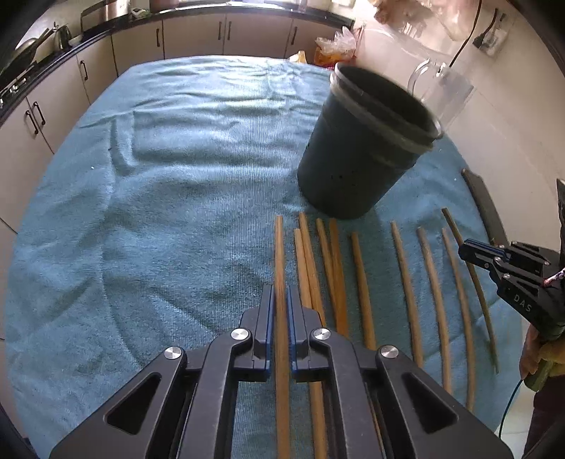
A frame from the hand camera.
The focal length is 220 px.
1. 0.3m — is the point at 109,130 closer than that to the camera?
yep
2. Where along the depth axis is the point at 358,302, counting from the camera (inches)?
about 5.7in
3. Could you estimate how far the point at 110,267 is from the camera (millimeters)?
about 117mm
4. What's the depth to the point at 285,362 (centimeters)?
about 11.3cm
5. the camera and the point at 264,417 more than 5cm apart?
yep
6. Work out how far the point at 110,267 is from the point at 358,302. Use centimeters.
about 18.0cm
